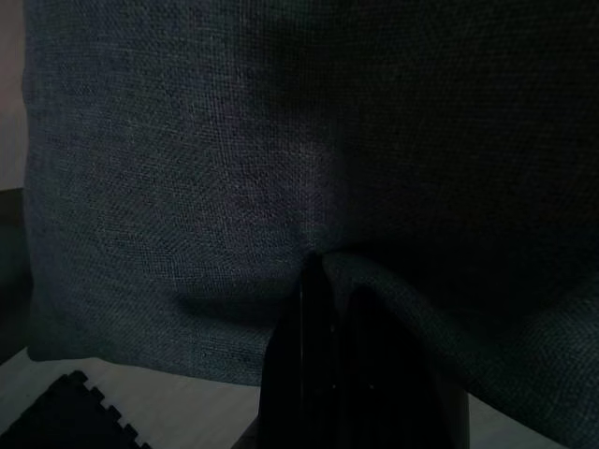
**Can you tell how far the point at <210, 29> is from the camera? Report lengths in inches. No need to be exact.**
It's about 3 in away.

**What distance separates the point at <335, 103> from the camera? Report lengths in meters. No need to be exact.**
The point at <335, 103> sits about 0.08 m away.

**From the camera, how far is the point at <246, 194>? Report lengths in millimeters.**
The depth is 86 mm.

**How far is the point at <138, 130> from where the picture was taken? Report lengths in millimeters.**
About 80 mm from the camera.

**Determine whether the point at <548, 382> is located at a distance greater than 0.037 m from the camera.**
yes

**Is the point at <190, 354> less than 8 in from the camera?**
yes

